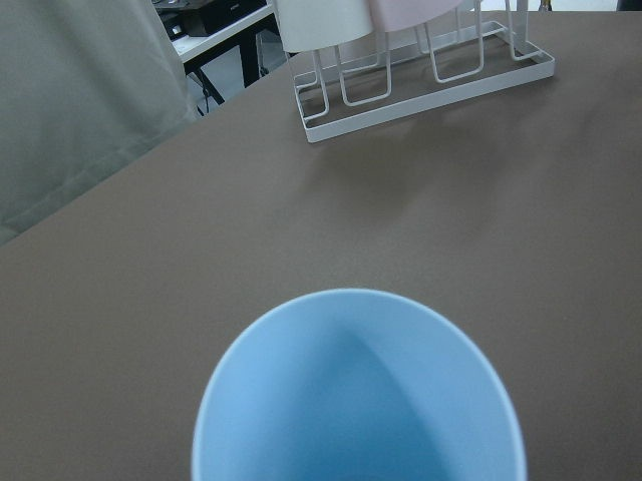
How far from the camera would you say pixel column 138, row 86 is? approximately 1012 mm
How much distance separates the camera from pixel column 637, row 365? approximately 203 mm
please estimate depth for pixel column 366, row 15 approximately 355 mm
